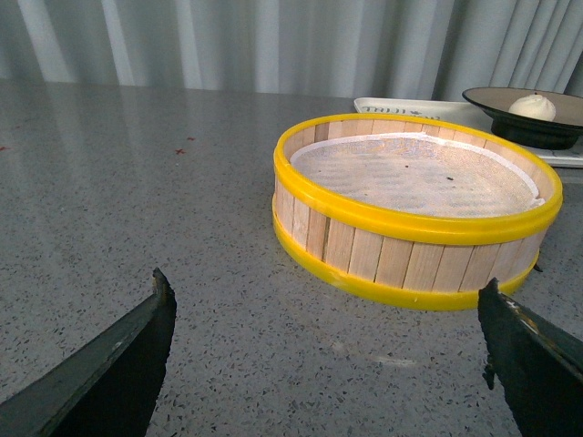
How far do the fingertips need to slide left or right to match up with the yellow-rimmed wooden steamer basket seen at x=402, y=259? 2.3in right.
